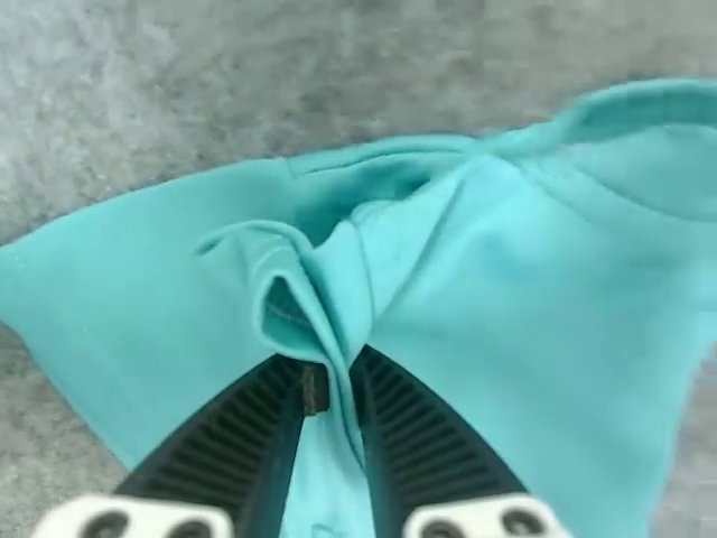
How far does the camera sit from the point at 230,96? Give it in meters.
0.131 meters

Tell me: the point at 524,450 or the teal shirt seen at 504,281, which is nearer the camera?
The teal shirt seen at 504,281

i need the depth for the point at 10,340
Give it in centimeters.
16.1 centimeters

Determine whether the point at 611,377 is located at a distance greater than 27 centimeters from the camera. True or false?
False

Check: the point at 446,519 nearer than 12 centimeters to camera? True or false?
True

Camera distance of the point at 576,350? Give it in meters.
0.152 meters

